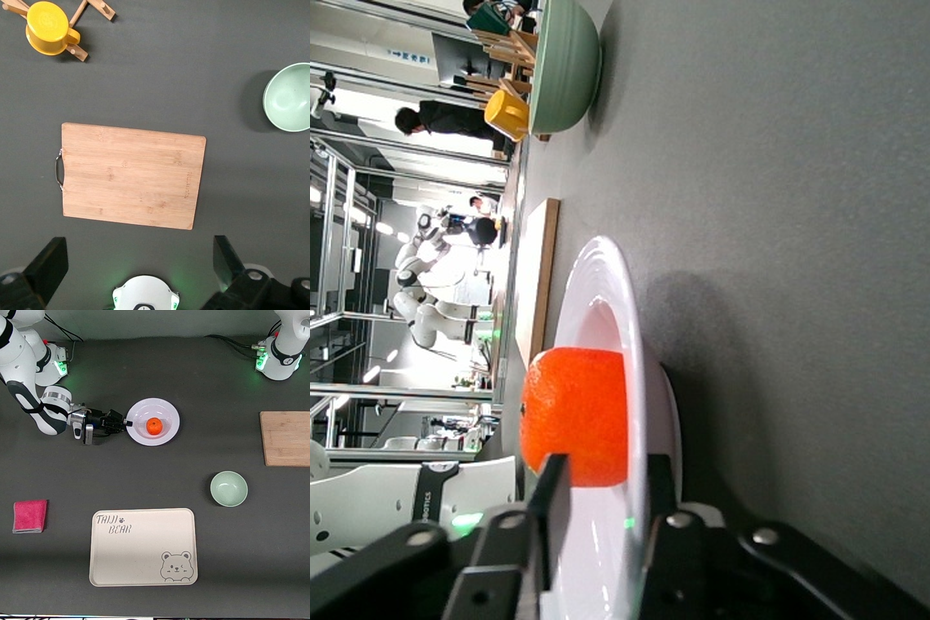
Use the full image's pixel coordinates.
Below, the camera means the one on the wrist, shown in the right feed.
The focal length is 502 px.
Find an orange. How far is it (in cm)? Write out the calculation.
Position in the image: (575, 417)
Edges: (574, 347), (574, 486)
Apparent size = 486 − 347 = 139 px
Physical size ≈ 5.6 cm
Distance from the camera = focal length × physical size ÷ apparent size = 502 × 5.6 ÷ 139 = 20.2 cm
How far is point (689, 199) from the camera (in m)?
0.230
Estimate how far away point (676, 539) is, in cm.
11.0
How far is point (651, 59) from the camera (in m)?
0.314
